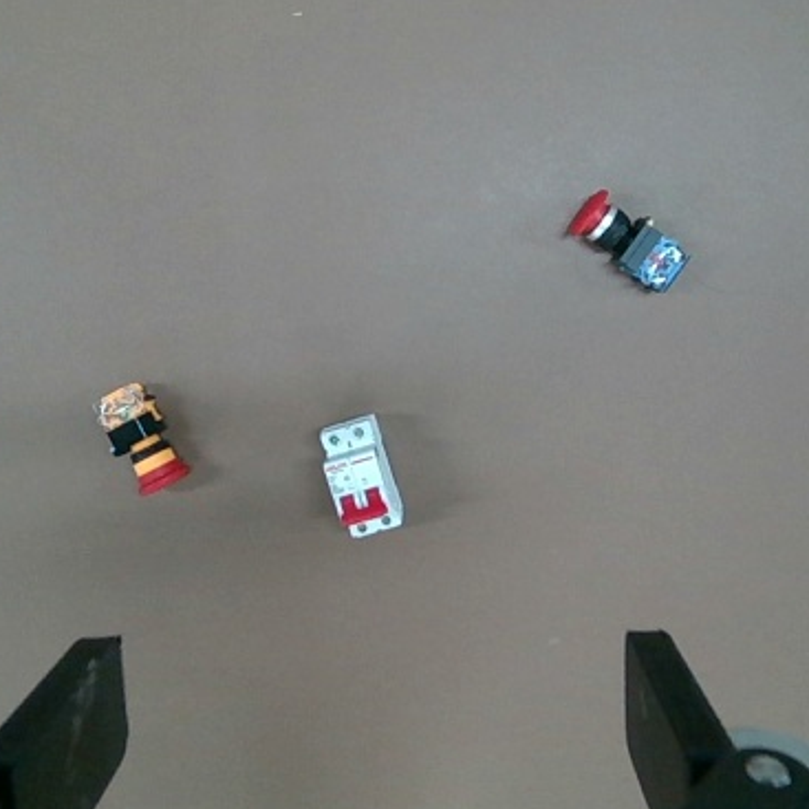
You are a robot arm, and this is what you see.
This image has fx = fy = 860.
Q: Tell me how far into the scene the white circuit breaker at <360, 468> sits, measured from the camera. Measure in mm. Number only.
A: 564
Q: longest dimension the white circuit breaker at <360, 468>
Measure in mm. Number only.
A: 76
Q: In the real world, how wide is the white circuit breaker at <360, 468> (mm)? Number only.
A: 42
